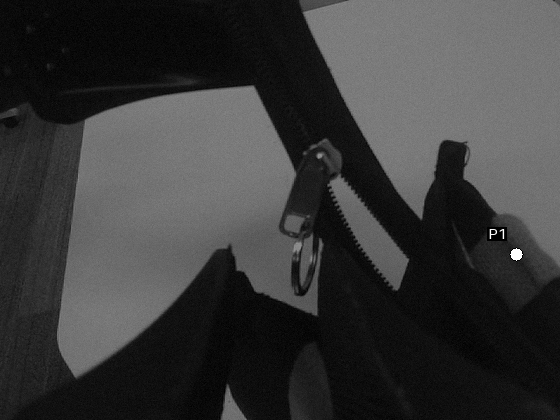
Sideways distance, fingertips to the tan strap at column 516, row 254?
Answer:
Right 7.6 cm
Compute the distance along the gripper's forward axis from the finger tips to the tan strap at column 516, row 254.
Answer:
1.6 cm
